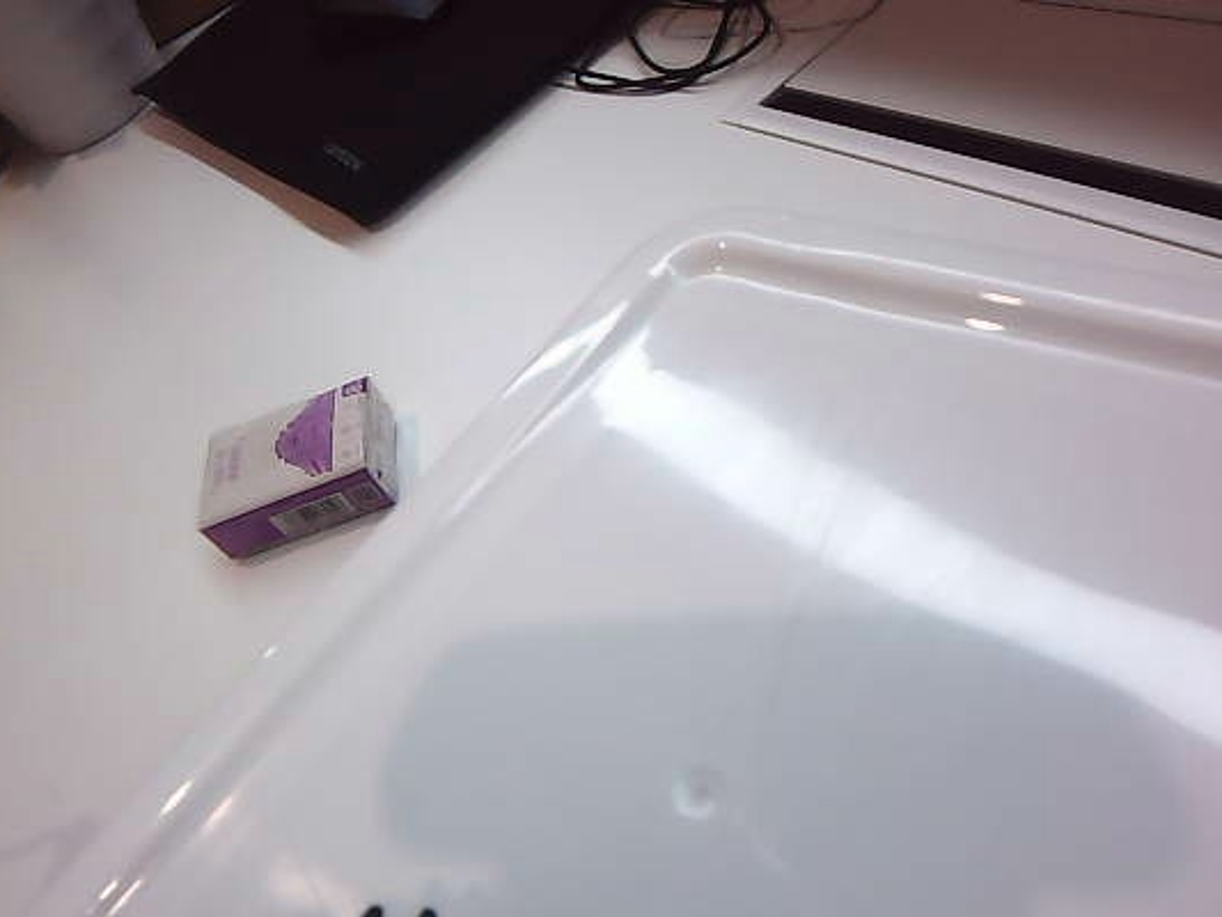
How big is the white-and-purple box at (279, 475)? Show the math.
True size ~ 8.0 cm
Opposite edges: (201, 505), (394, 434)
Size in the image = sqrt((394 - 201)**2 + (505 - 434)**2) = 206 px
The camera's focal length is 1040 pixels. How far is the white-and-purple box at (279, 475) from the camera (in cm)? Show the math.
Distance = focal length * true size / size in the image = 1040 * 8.0 / 206 = 40.4 cm
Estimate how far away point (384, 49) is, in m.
0.602
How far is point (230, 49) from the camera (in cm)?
69.9
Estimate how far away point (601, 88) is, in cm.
52.6
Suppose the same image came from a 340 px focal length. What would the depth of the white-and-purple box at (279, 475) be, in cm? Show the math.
Distance = focal length * true size / size in the image = 340 * 8.0 / 206 = 13.2 cm
